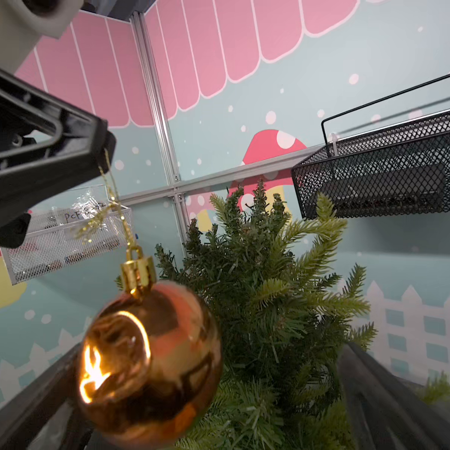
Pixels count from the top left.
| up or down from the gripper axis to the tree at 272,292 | down |
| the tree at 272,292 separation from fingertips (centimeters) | 8 |
